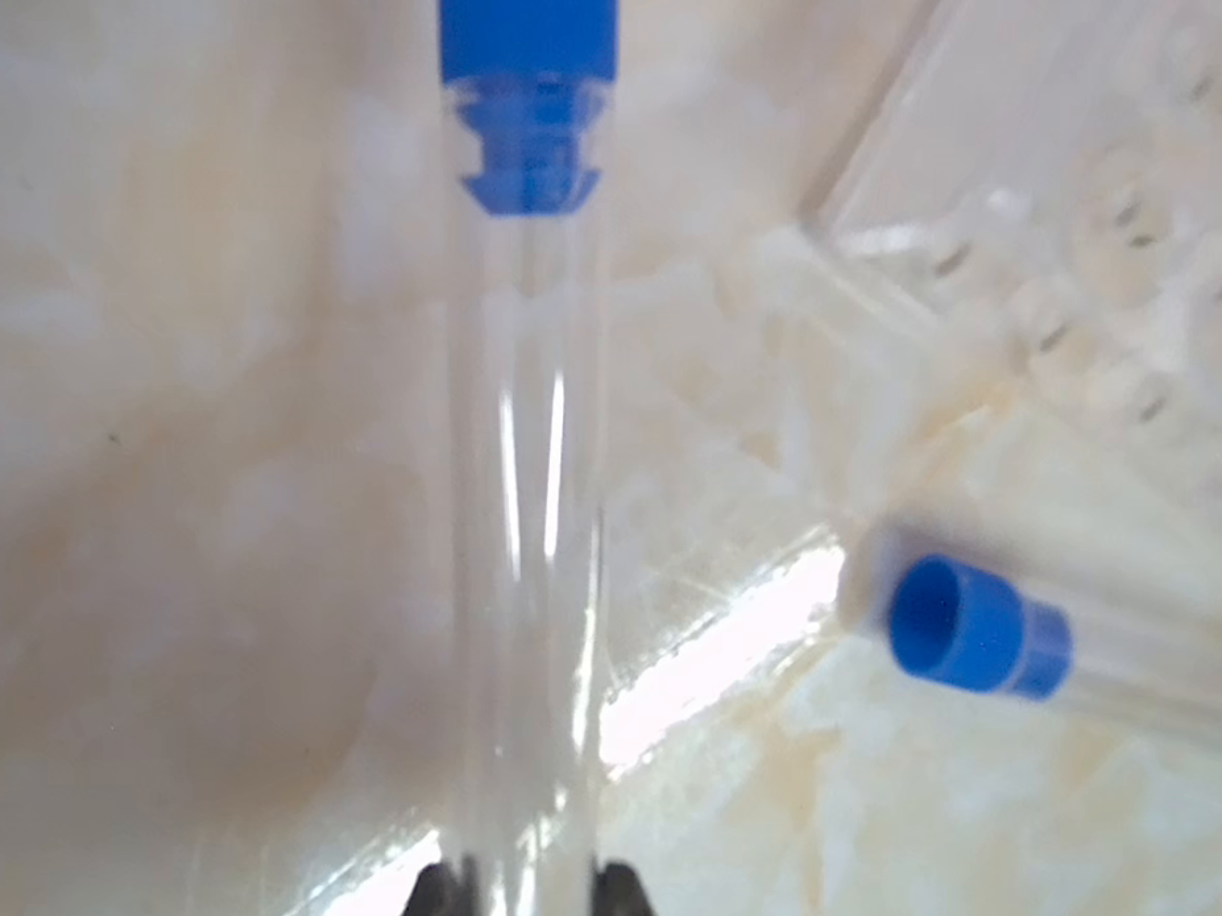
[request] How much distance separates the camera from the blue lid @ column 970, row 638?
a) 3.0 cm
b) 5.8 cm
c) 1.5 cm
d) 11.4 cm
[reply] d
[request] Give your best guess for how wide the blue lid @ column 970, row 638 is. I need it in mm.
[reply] 14 mm
